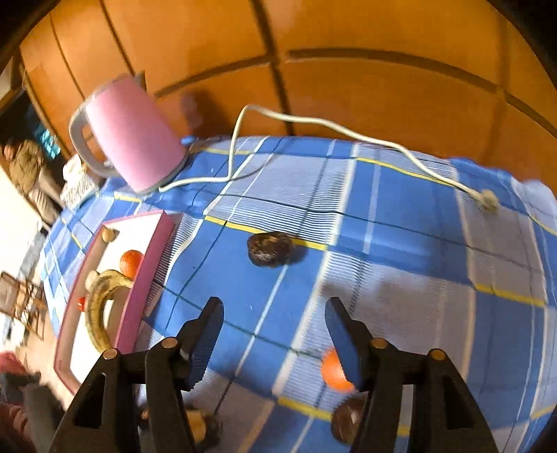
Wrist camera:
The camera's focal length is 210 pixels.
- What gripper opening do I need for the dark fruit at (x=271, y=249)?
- 45 mm
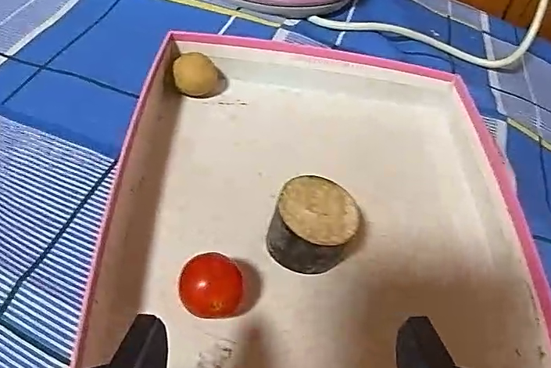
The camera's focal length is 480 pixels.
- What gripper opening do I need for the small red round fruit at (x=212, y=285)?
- 25 mm
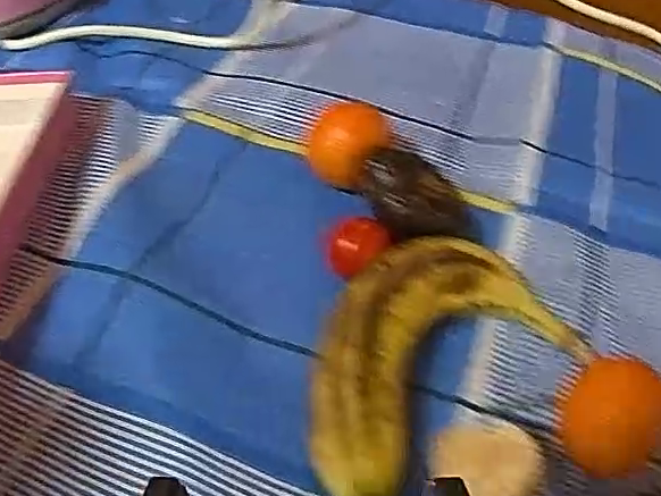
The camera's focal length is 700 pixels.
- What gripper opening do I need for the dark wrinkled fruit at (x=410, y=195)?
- 46 mm
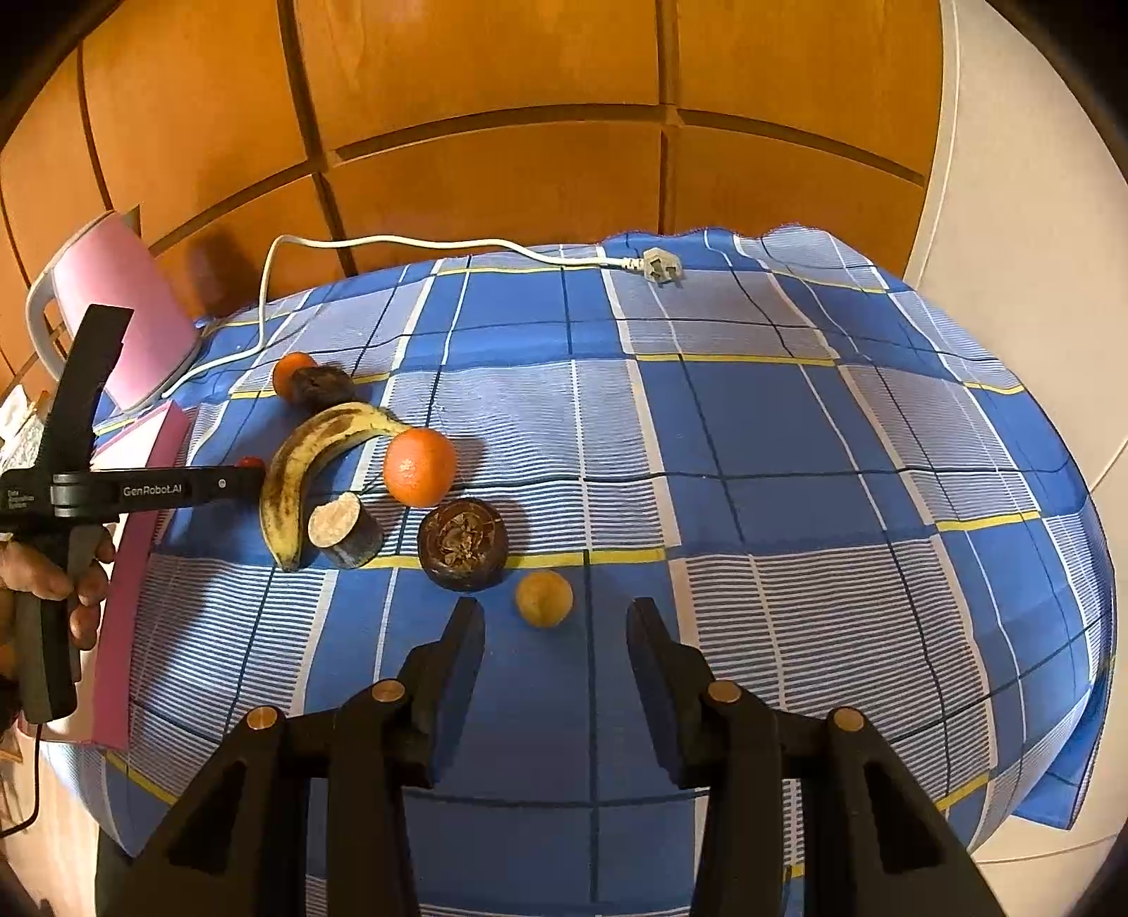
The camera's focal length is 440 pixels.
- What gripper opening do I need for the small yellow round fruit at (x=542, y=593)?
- 23 mm
